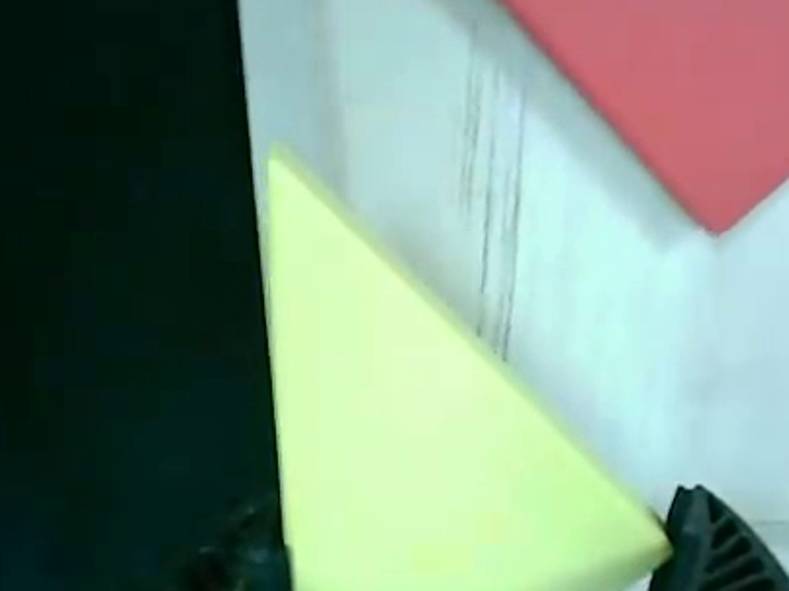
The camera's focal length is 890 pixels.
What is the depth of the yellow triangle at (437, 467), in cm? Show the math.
Physical size: about 4.0 cm
Opposite edges: (280, 479), (591, 457)
Size in the image = sqrt((591 - 280)^2 + (479 - 457)^2) = 312 px
Distance from the camera = focal length * physical size / size in the image = 890 * 4.0 / 312 = 11.4 cm
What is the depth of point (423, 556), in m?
0.118
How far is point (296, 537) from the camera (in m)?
0.117
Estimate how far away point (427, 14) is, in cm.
11.3
